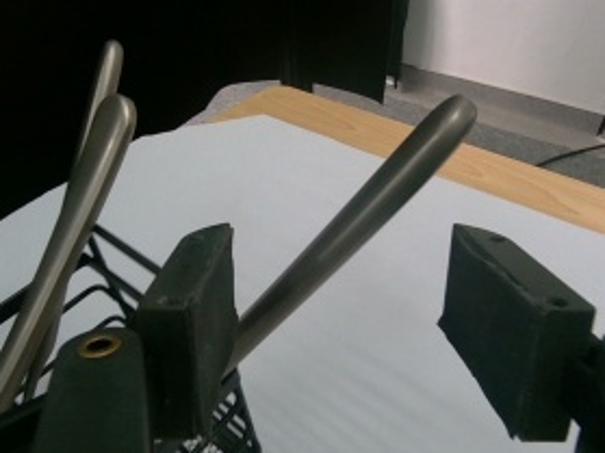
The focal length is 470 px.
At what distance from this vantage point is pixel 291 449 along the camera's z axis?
0.240 m

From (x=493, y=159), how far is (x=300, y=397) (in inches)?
12.16

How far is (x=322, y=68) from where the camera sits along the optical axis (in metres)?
1.513

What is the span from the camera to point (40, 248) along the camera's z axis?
14.63 inches

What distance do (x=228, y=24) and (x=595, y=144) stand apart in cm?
125.1

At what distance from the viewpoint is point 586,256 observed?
1.063 ft

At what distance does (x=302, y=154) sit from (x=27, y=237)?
24.6cm

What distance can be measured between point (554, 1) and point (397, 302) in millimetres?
1582

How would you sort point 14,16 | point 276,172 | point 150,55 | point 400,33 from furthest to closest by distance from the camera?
1. point 400,33
2. point 150,55
3. point 14,16
4. point 276,172

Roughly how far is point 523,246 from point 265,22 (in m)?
1.333

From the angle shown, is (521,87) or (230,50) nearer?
(230,50)

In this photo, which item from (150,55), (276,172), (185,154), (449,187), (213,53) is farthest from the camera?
(213,53)

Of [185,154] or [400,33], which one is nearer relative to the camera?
[185,154]

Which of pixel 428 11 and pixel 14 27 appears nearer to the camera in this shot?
pixel 14 27

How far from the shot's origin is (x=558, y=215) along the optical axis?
38.6cm

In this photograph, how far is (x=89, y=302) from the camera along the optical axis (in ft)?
1.132

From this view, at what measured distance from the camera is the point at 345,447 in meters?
0.239

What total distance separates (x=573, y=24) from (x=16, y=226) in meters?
1.672

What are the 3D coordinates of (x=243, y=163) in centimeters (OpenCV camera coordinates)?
(-5.4, -5.8, 44.0)

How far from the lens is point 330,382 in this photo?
267 millimetres

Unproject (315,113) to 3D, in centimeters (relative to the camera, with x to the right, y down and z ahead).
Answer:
(1.5, -12.9, 54.3)

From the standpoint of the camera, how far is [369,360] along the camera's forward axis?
275mm

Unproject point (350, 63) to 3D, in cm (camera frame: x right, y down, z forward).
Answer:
(14.7, -50.1, 146.1)
